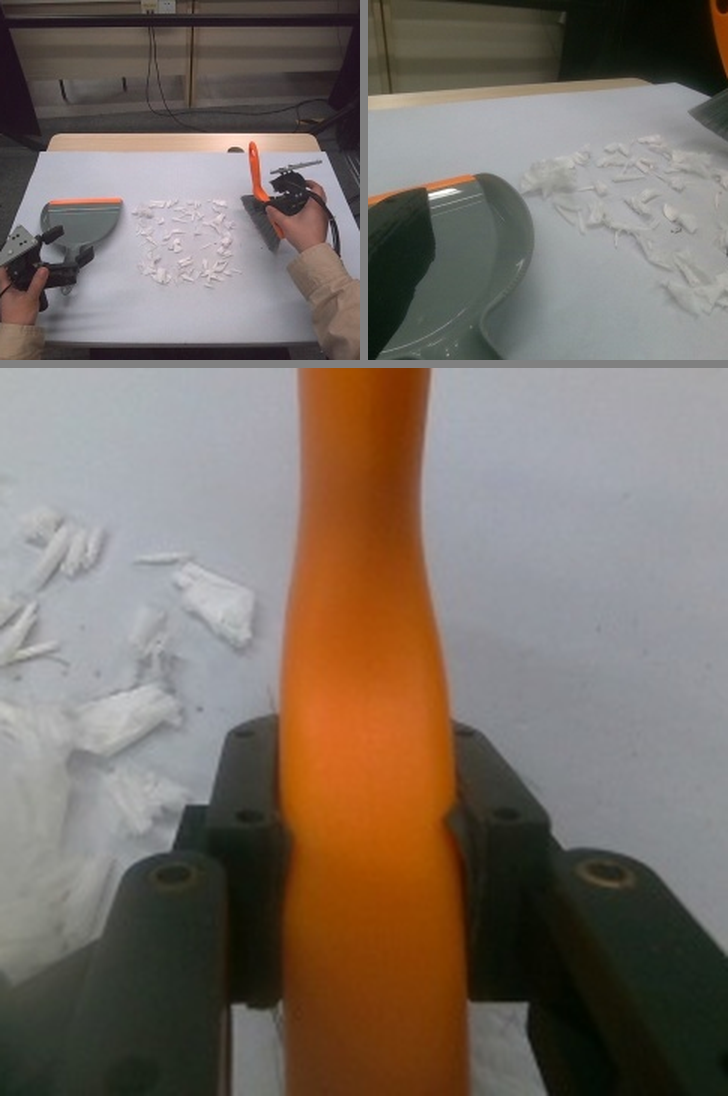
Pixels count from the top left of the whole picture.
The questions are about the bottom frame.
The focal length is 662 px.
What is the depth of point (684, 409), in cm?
21.1
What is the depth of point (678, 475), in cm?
20.1
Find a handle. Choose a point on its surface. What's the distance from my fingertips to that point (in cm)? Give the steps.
Where the fingertips would meet: at (341, 769), depth ~ 11.2 cm
Handle: at (362, 672), depth ~ 8.8 cm
Forward = object depth - fingertip depth = 8.8 - 11.2 = -2.4 cm
Right of the fingertips ~ 0.1 cm
Down from the fingertips ~ -1.4 cm
Straight-line distance = sqrt(forward**2 + right**2 + down**2) = sqrt((-2.4)**2 + 0.1**2 + (-1.4)**2) = 2.8 cm
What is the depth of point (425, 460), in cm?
21.6
